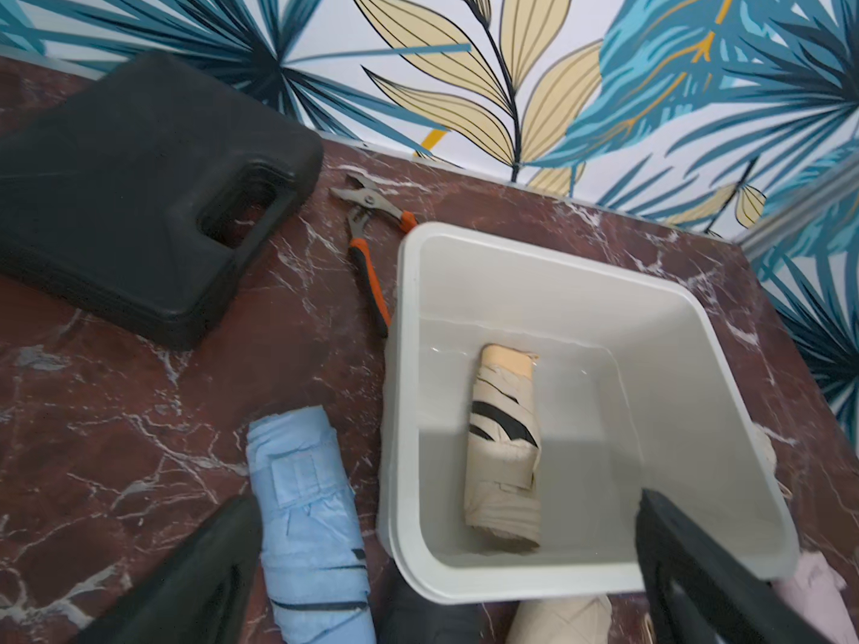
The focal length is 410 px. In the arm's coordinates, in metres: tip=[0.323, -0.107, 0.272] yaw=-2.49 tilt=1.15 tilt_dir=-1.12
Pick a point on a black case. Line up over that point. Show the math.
Black case: pixel (95, 206)
Spot straight below the gripper: (300, 568)
Error right in the image ≈ -0.191 m
Error up in the image ≈ 0.201 m
Image right, in the arm's axes = (cos(yaw), sin(yaw)) = (cos(-2.49), sin(-2.49)) = (-0.795, -0.606)
Image up, in the arm's axes = (-sin(yaw), cos(yaw)) = (0.606, -0.795)
Move = error right × image right + error up × image up = -0.191 × (-0.795, -0.606) + 0.201 × (0.606, -0.795) = (0.274, -0.044) m
New position = tip + move = (0.323, -0.107) + (0.274, -0.044) = (0.597, -0.151) m
Distance to move = √(0.274² + (-0.044)²) = 0.278 m
Already lined up (within 0.02 m)? 0.278 ≥ 0.02, so no
